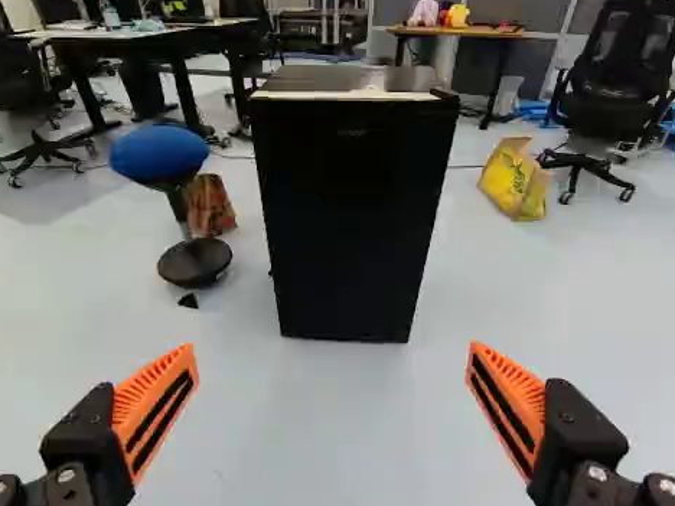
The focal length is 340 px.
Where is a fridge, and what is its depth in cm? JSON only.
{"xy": [352, 212], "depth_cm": 88.3}
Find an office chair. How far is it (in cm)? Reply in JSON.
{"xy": [610, 59], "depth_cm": 162.4}
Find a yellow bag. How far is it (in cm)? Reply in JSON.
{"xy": [512, 179], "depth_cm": 182.1}
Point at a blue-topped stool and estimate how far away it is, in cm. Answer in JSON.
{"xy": [157, 154], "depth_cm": 105.8}
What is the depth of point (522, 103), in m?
3.074
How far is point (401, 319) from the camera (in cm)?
112.1
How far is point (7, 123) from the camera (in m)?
2.404
